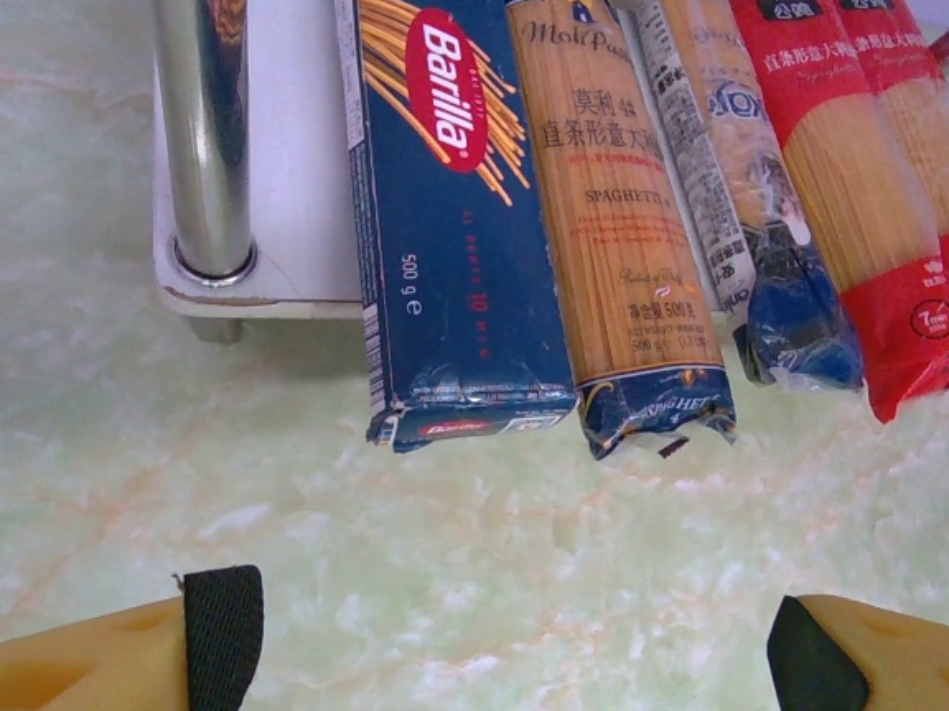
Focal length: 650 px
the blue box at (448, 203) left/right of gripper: left
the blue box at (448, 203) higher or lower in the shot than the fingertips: higher
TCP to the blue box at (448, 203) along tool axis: 7 inches
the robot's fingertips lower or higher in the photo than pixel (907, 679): higher
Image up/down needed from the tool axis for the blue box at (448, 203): up
